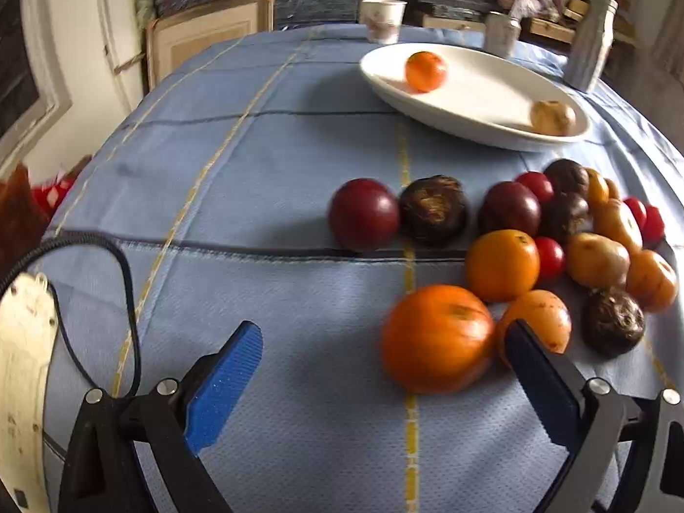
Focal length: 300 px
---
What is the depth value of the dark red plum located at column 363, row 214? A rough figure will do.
147 mm
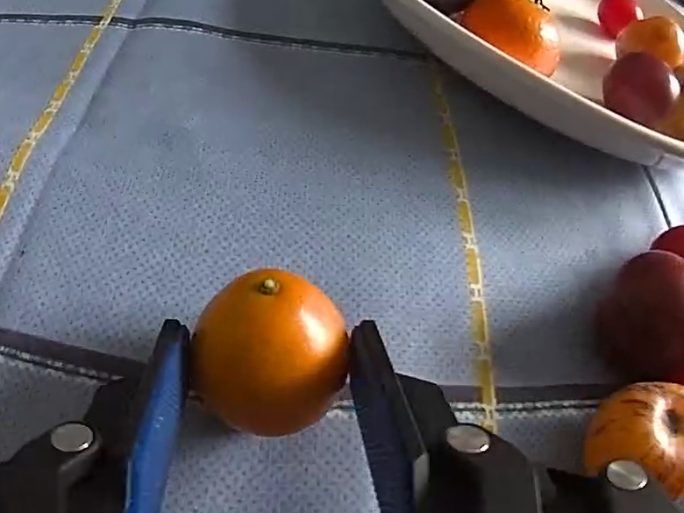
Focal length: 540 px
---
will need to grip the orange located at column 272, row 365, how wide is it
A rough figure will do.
34 mm
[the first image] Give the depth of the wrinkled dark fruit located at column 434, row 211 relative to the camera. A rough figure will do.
164 mm
